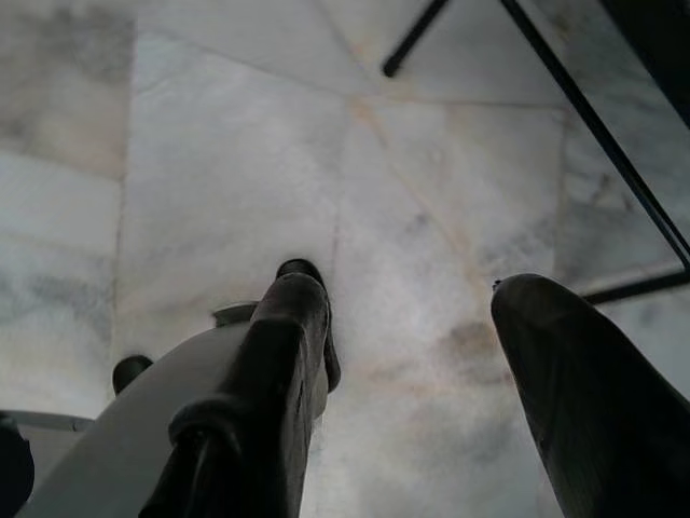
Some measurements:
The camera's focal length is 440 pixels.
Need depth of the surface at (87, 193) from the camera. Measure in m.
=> 0.641 m.
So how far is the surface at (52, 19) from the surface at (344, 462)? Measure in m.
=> 0.786 m.
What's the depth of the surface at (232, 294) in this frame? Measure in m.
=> 0.638 m.
